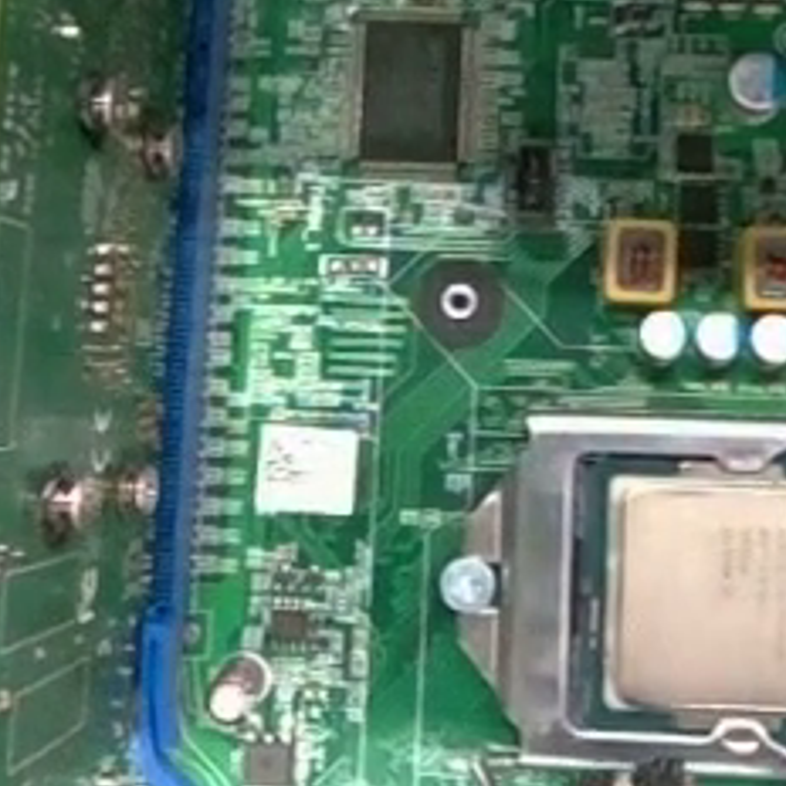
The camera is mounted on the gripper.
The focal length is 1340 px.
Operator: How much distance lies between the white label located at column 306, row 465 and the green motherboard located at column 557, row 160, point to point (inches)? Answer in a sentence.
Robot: In the real scene, the white label located at column 306, row 465 and the green motherboard located at column 557, row 160 are separated by 2.1 inches, point to point.
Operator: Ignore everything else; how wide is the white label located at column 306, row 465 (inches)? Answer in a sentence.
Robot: The white label located at column 306, row 465 is roughly 0.5 inches across.
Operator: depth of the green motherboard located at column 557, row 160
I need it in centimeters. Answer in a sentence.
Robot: The estimated depth of the green motherboard located at column 557, row 160 from the camera is 18.6 centimeters.
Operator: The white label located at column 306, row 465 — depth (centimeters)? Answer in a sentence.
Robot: The z-distance from the camera to the white label located at column 306, row 465 is 18.1 centimeters.
